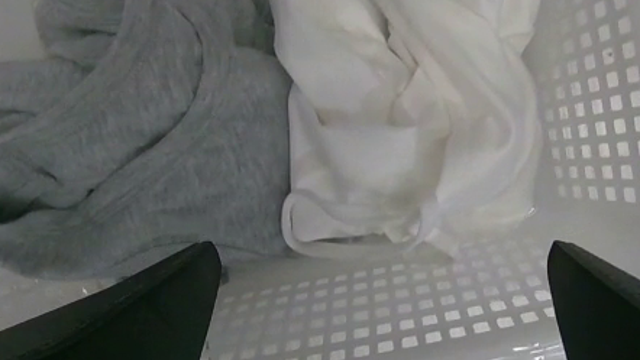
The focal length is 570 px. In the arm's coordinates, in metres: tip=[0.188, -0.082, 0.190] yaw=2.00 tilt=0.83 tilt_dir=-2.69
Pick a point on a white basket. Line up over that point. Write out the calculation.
White basket: at (309, 336)
Spot straight below the gripper: (390, 212)
Error right in the picture ≈ -0.037 m
Error up in the picture ≈ -0.058 m
Picture right, in the arm's axes = (cos(yaw), sin(yaw)) = (cos(2.00), sin(2.00)) = (-0.416, 0.909)
Picture up, in the arm's axes = (-sin(yaw), cos(yaw)) = (-0.909, -0.416)
Move = error right × picture right + error up × picture up = -0.037 × (-0.416, 0.909) + (-0.058) × (-0.909, -0.416) = (0.068, -0.010) m
New position = tip + move = (0.188, -0.082) + (0.068, -0.010) = (0.256, -0.092) m
Length of the move = √(0.068² + (-0.010)²) = 0.069 m
Lined up already (within 0.02 m)? 0.069 ≥ 0.02, so no
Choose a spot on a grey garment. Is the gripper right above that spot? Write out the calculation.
Grey garment: at (129, 148)
Spot straight below the gripper: (390, 212)
Error right in the picture ≈ -0.111 m
Error up in the picture ≈ 0.028 m
Picture right, in the arm's axes = (cos(yaw), sin(yaw)) = (cos(2.00), sin(2.00)) = (-0.416, 0.909)
Picture up, in the arm's axes = (-sin(yaw), cos(yaw)) = (-0.909, -0.416)
Move = error right × picture right + error up × picture up = -0.111 × (-0.416, 0.909) + 0.028 × (-0.909, -0.416) = (0.021, -0.113) m
New position = tip + move = (0.188, -0.082) + (0.021, -0.113) = (0.209, -0.195) m
Length of the move = √(0.021² + (-0.113)²) = 0.115 m
Lined up (within 0.02 m)? 0.115 ≥ 0.02, so no
